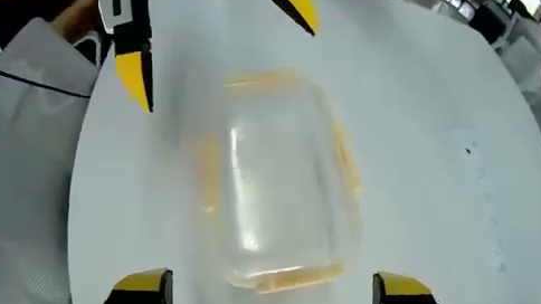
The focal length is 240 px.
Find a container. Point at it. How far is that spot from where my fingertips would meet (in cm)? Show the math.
Where the fingertips would meet: at (288, 267), depth ≈ 12.8 cm
Container: at (277, 172), depth ≈ 25.6 cm
Forward = object depth − fingertip depth = 25.6 − 12.8 = 12.8 cm
Right of the fingertips ≈ -0.1 cm
Down from the fingertips ≈ -5.4 cm
Distance = √(forward² + right² + down²) = √(12.8² + (-0.1)² + (-5.4)²) = 13.9 cm
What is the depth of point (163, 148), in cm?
25.8
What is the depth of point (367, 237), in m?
0.24
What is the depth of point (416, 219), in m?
0.25
